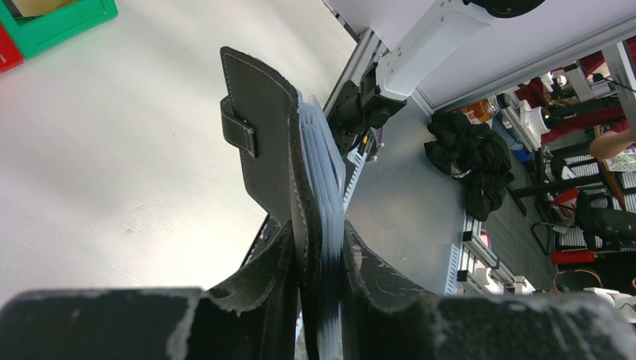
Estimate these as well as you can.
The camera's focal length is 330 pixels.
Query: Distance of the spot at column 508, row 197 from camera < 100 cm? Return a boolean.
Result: False
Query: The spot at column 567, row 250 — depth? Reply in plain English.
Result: That's 377.1 cm.
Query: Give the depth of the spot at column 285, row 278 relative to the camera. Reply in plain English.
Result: Depth: 8.5 cm.
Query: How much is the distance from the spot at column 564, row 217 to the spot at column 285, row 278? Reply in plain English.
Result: That's roughly 471.2 cm.
